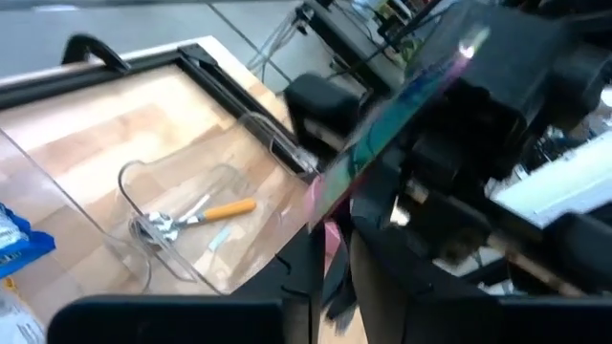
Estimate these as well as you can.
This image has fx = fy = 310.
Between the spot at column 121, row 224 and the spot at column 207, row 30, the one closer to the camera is the spot at column 121, row 224.
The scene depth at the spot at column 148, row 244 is thirty-six centimetres.
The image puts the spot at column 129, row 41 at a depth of one hundred seventy-nine centimetres.
